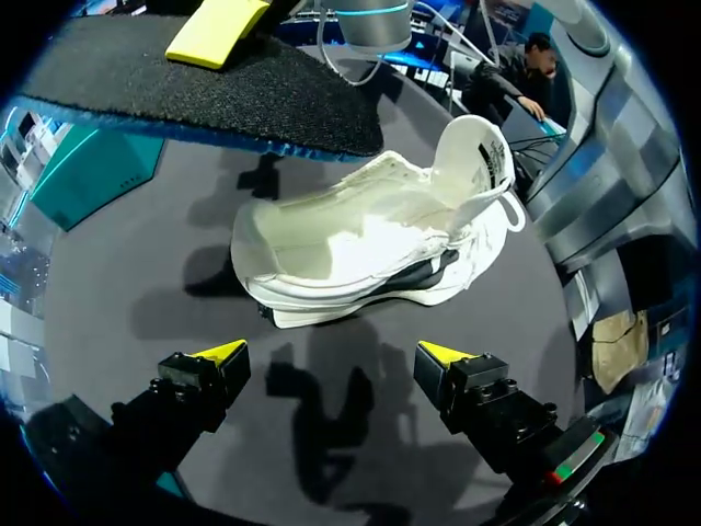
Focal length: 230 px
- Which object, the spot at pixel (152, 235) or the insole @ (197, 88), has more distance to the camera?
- the spot at pixel (152, 235)
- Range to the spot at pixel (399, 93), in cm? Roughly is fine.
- 42 centimetres
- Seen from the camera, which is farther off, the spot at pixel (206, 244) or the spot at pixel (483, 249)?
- the spot at pixel (206, 244)
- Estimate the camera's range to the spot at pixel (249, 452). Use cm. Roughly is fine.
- 15 centimetres
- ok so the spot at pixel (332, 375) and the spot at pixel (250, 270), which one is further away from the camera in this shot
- the spot at pixel (332, 375)
